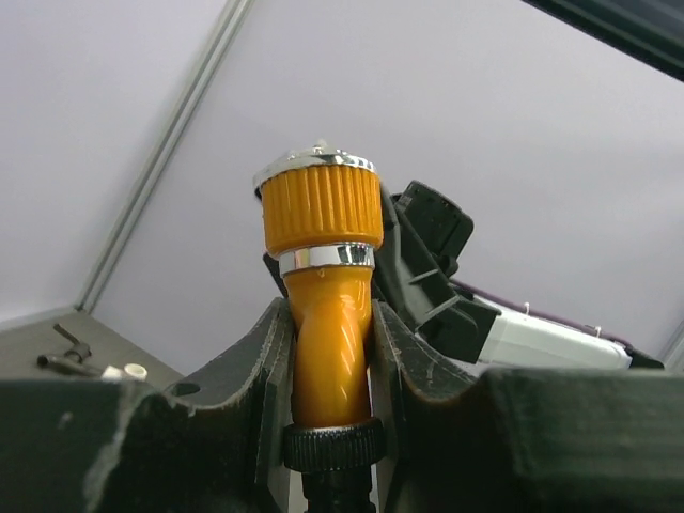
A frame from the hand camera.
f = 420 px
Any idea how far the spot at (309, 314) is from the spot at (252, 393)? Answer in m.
0.048 m
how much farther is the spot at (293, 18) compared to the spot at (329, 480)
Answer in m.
0.707 m
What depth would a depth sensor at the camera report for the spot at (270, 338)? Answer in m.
0.107 m
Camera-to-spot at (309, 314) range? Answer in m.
0.117 m
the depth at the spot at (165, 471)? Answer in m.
0.040 m
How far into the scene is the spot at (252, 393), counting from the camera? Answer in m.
0.070 m
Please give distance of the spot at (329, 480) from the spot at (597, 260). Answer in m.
0.797 m
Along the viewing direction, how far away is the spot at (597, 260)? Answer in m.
0.745 m
